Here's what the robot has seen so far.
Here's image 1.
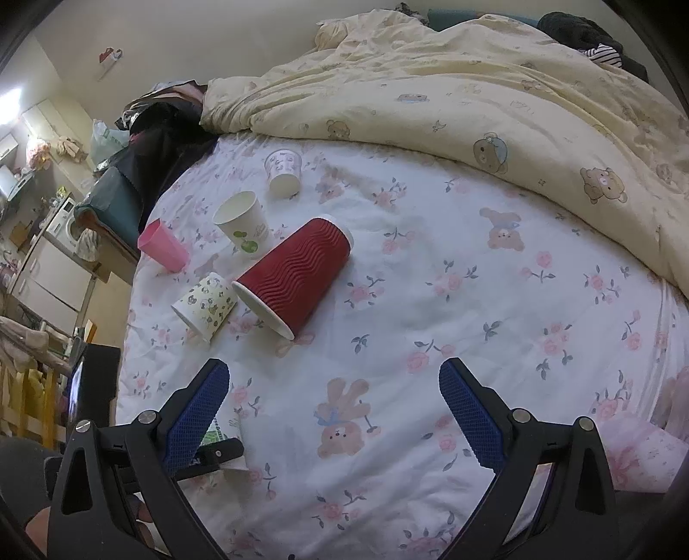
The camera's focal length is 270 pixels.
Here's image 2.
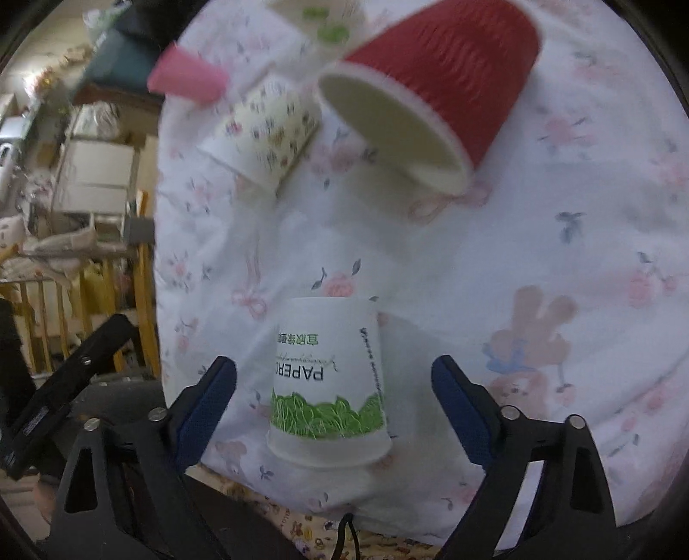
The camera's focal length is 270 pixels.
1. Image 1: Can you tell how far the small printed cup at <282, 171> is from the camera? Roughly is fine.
approx. 40 cm
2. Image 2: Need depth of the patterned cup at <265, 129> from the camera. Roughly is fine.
approx. 13 cm
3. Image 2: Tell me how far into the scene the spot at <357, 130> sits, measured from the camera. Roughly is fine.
approx. 14 cm
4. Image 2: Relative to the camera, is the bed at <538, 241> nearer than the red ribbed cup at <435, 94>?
no
